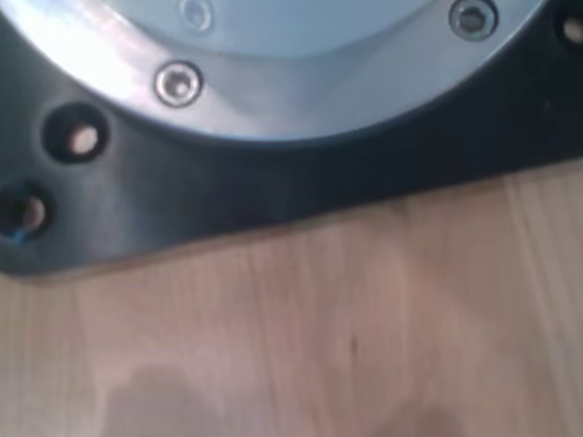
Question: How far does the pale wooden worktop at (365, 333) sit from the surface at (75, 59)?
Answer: 7.1 centimetres

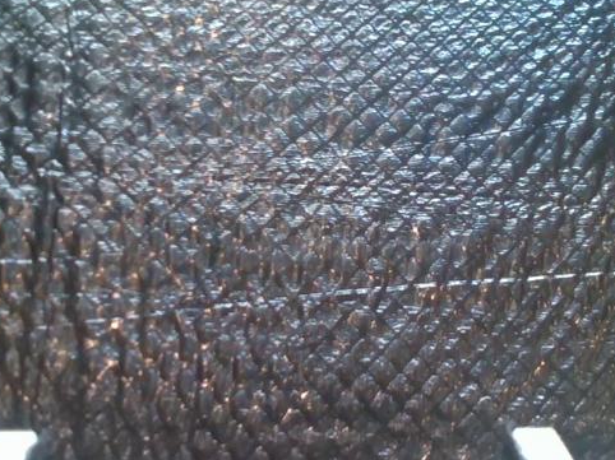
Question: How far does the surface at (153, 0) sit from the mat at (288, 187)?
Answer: 9.7 centimetres

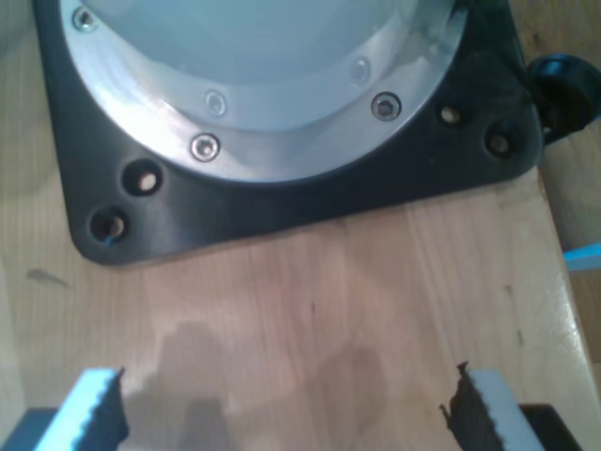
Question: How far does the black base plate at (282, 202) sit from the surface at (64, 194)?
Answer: 6.7 centimetres

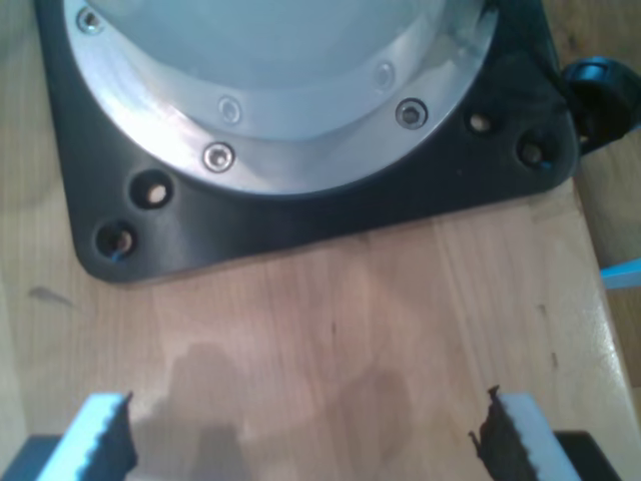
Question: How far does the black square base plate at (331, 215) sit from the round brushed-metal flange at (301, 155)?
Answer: 1.9 centimetres

